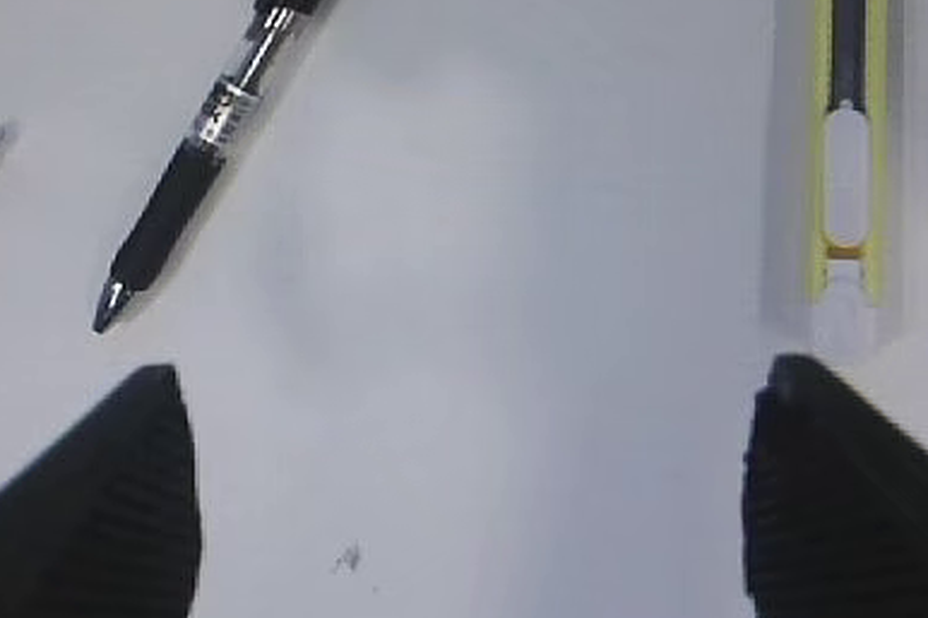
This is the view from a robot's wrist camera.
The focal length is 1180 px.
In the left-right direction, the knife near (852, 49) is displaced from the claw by 8.3 cm to the right.
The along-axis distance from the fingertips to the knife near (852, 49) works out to 12.7 cm.
